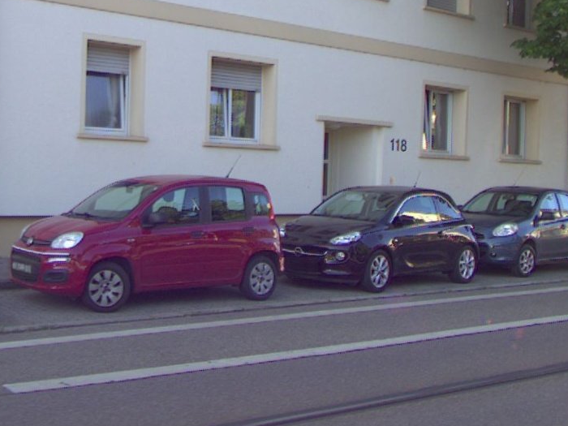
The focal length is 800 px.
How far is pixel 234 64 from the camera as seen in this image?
15.2 metres

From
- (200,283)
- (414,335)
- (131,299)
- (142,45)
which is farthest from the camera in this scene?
(142,45)

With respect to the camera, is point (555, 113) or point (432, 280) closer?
point (432, 280)

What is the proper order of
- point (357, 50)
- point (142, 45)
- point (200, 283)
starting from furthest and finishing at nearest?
point (357, 50)
point (142, 45)
point (200, 283)

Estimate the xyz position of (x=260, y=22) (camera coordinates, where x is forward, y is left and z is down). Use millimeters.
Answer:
(15088, 459, -3426)

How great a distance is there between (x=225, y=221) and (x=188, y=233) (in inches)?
24.1

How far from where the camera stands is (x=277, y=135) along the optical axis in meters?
15.7

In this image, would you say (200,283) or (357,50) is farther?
(357,50)

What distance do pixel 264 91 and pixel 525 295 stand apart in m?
6.14

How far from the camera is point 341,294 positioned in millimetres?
11179

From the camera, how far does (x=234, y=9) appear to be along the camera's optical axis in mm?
14617

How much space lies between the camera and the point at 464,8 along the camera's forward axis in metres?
19.7

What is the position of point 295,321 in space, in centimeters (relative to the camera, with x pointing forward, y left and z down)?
(866, -9, 110)

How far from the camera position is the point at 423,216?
1322 centimetres

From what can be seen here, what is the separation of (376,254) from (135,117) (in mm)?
4474

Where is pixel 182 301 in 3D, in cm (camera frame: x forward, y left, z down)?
(961, 123, 102)

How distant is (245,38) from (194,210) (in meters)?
5.78

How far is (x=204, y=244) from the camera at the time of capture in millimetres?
9818

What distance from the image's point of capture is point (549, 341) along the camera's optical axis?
27.3 ft

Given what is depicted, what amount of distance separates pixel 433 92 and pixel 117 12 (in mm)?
9636

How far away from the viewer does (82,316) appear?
27.5ft

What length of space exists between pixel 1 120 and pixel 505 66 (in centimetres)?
1370

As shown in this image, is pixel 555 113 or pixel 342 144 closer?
pixel 342 144
